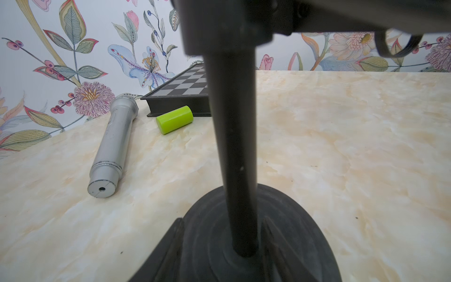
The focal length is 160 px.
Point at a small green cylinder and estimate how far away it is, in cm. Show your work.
Pixel: (176, 119)
Opposite edges: (158, 126), (191, 111)
Apparent size = √((191 − 158)² + (126 − 111)²) = 36 px
Real size ≈ 6.0 cm
Distance = focal length × real size ÷ apparent size = 160 × 6.0 ÷ 36 = 26.7 cm
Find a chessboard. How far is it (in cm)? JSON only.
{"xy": [185, 90], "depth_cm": 33.3}
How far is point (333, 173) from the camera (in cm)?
16.7
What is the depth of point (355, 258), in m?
0.108
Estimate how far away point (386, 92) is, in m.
0.300
